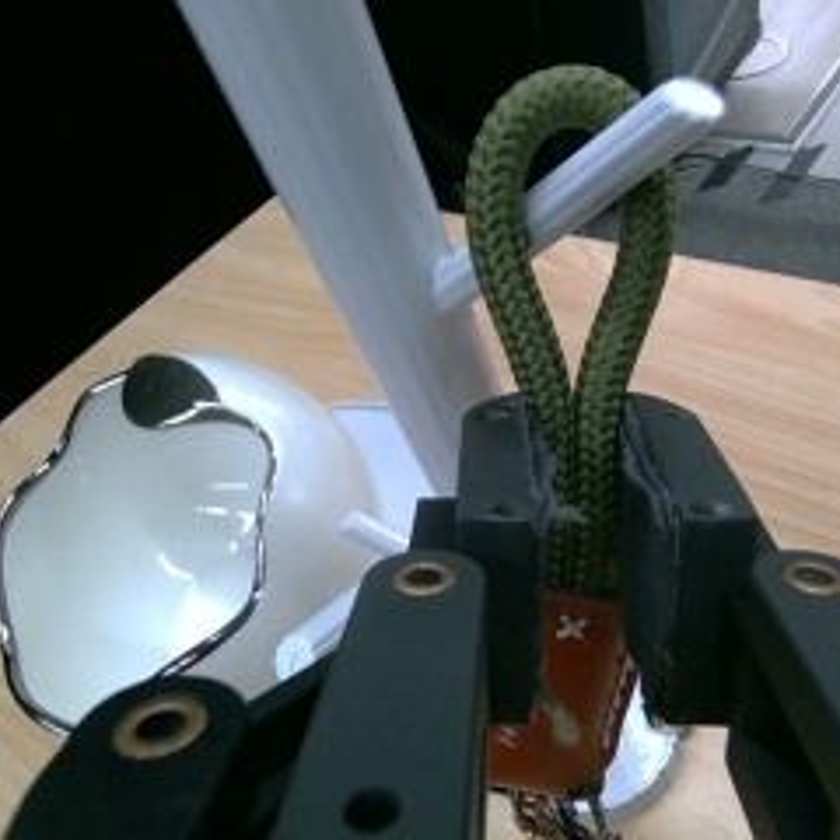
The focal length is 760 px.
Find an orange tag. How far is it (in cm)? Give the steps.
Pixel: (554, 754)
Opposite edges: (538, 791), (591, 599)
Apparent size = √((591 − 538)² + (791 − 599)²) = 199 px
Physical size ≈ 2.6 cm
Distance = focal length × physical size / apparent size = 760 × 2.6 / 199 = 9.9 cm
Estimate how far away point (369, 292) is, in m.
0.111
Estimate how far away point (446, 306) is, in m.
0.094
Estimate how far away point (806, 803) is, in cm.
6.5
